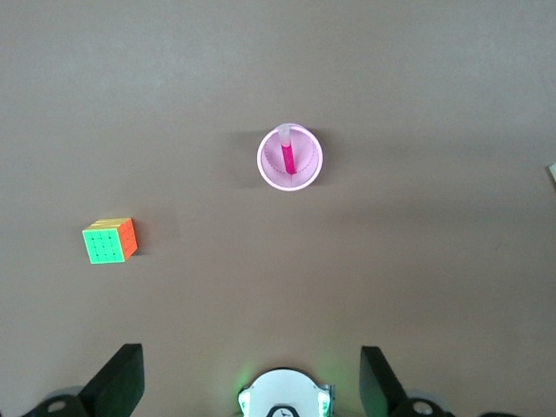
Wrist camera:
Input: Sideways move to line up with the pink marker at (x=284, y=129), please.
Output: From here, 22mm to the right.
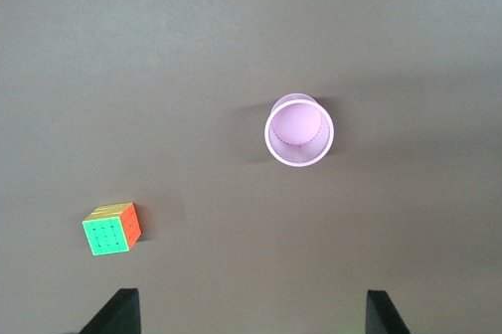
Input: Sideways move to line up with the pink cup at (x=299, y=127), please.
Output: From here, 44mm to the right.
